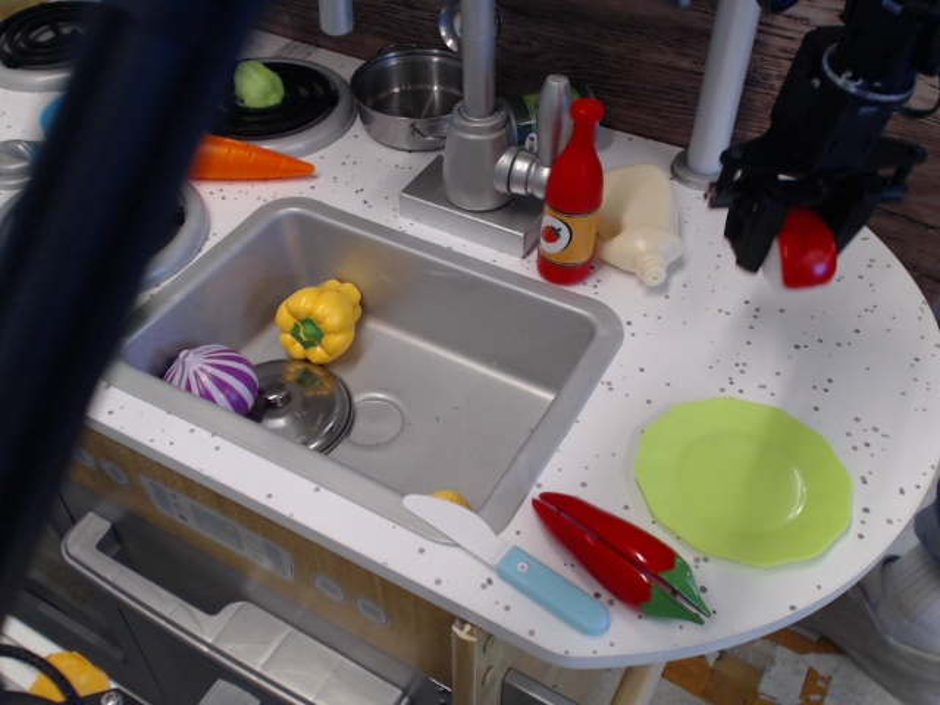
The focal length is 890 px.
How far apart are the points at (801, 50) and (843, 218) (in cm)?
8.4
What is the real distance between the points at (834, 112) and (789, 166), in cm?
3.1
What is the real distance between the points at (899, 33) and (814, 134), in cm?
5.7
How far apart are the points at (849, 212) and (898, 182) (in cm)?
3.0
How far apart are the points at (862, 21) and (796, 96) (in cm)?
5.2
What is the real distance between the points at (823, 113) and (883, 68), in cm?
3.3
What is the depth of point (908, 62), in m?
0.361
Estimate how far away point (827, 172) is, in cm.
40.5
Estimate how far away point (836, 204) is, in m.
0.434
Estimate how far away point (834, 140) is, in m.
0.392
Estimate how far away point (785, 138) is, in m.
0.418
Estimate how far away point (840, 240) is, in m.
0.442
